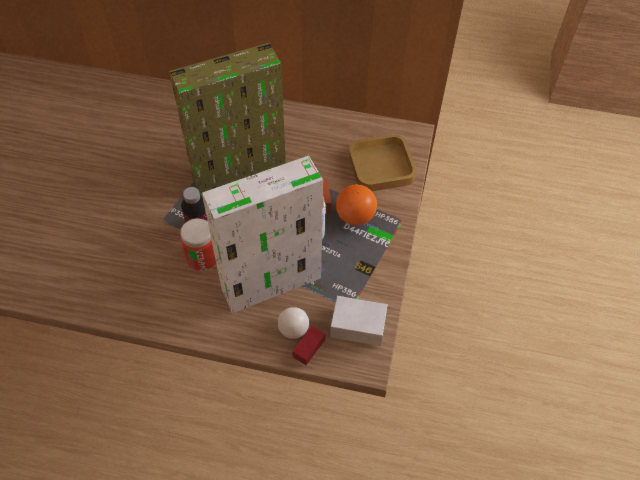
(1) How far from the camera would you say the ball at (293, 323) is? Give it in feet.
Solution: 4.2
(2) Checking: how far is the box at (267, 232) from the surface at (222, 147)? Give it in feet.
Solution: 1.0
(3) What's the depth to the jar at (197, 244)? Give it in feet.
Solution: 4.3
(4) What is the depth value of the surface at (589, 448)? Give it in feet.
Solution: 6.7
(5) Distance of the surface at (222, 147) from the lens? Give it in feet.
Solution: 4.6
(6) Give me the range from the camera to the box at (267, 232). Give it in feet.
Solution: 3.9
